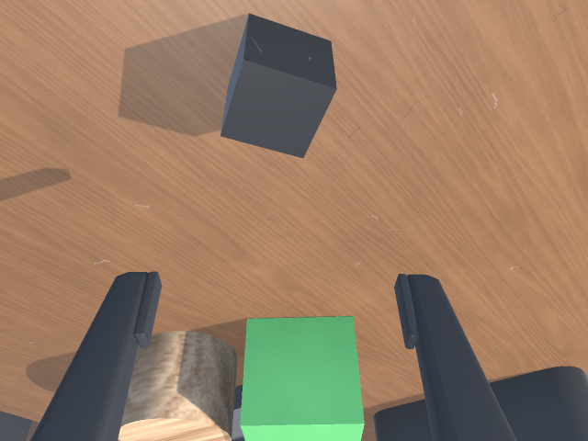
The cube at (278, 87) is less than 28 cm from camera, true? Yes
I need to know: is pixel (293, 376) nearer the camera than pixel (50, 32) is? No
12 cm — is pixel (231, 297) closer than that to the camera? No
